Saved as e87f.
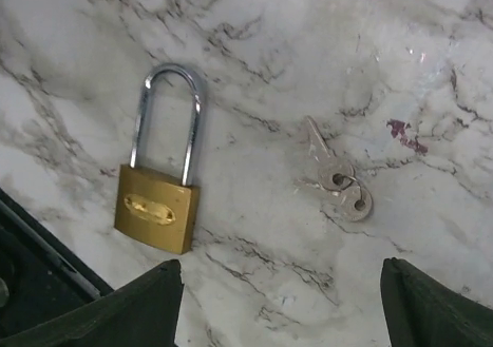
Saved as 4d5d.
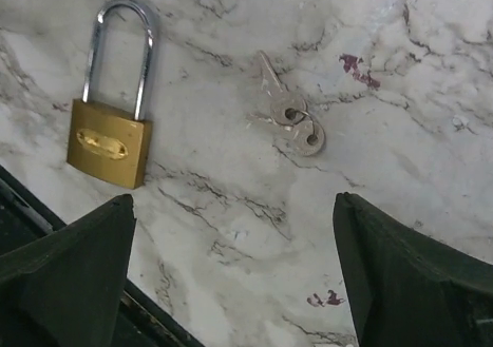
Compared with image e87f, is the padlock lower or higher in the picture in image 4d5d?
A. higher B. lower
A. higher
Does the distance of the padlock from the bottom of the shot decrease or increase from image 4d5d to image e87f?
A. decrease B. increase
A. decrease
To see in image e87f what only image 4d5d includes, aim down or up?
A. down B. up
A. down
